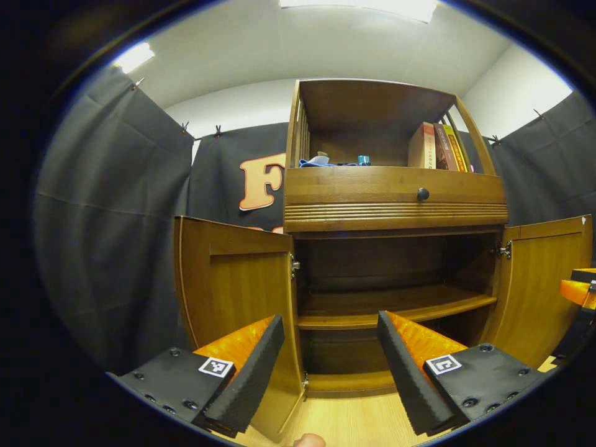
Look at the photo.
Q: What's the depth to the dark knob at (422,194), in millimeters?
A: 336 mm
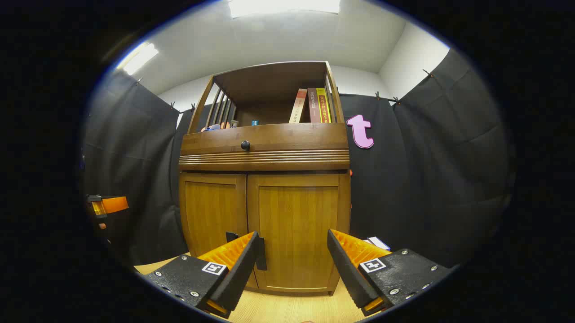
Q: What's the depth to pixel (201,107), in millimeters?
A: 518 mm
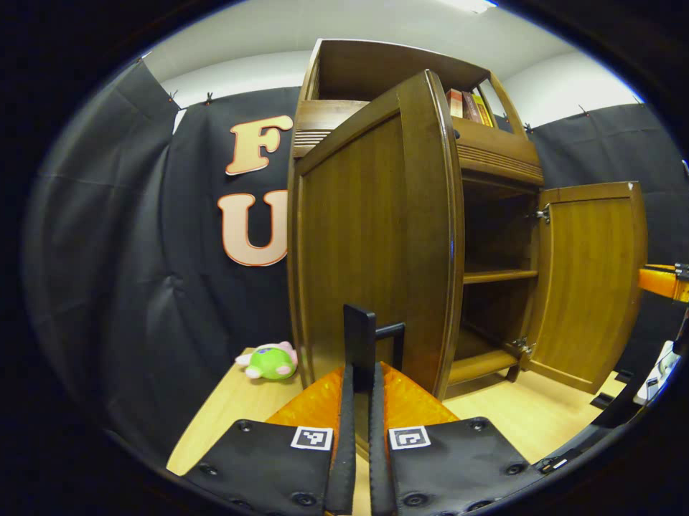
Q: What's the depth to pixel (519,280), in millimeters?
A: 487 mm
